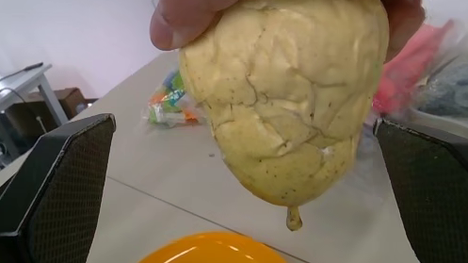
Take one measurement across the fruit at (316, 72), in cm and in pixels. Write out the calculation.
Physical size ≈ 6.0 cm
Edge pixels: (221, 154), (386, 13)
Apparent size = sqrt((386 - 221)^2 + (154 - 13)^2) = 217 px
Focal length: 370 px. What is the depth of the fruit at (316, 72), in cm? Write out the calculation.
Distance from the camera = focal length * physical size / apparent size = 370 * 6.0 / 217 = 10.2 cm
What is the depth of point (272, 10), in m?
0.096
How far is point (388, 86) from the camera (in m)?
0.421
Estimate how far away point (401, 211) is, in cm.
9.0
